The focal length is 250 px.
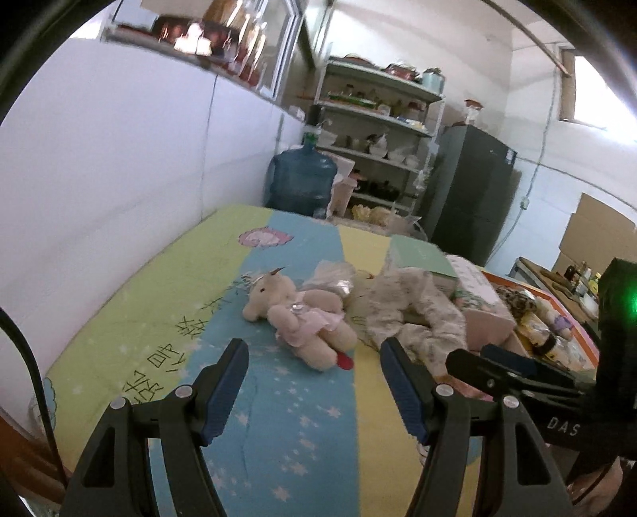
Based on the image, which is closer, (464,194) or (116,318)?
(116,318)

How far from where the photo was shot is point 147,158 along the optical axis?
20.7 cm

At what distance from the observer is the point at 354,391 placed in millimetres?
170

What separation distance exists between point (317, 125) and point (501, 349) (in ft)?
3.115

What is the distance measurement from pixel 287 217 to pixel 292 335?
0.315 meters

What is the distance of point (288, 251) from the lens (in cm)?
33.6

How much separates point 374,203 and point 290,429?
2.028 metres

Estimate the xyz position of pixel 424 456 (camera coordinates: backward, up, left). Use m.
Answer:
(-0.125, -0.126, -0.076)

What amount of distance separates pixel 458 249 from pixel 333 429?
2.157 metres

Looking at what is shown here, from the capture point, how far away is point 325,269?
245 mm

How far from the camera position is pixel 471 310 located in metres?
0.200

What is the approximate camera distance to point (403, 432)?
0.143 metres

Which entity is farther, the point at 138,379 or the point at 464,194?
the point at 464,194

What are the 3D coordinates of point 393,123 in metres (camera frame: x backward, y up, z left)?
(-1.616, 1.244, -0.627)

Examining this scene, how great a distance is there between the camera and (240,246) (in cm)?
32.5

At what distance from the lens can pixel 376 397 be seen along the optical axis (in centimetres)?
16.7

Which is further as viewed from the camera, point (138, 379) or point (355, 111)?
point (355, 111)
